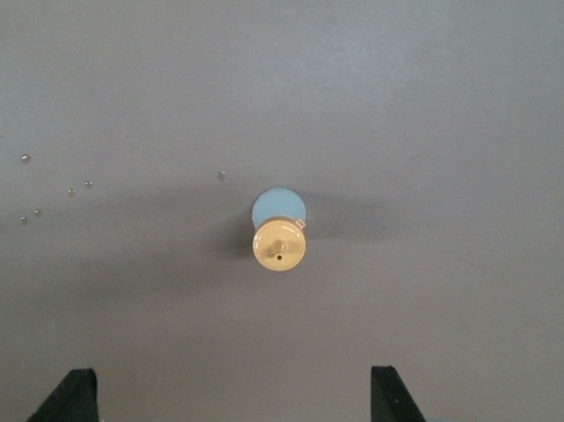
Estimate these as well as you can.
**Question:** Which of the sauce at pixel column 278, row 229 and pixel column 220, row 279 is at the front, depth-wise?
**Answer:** The sauce at pixel column 278, row 229

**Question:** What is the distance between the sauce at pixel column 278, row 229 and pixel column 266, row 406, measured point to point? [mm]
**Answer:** 350 mm

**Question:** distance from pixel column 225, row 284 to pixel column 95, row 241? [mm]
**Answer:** 187 mm

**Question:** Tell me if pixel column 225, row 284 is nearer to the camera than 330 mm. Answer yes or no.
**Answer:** No

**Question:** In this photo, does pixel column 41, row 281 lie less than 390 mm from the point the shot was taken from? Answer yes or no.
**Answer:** No

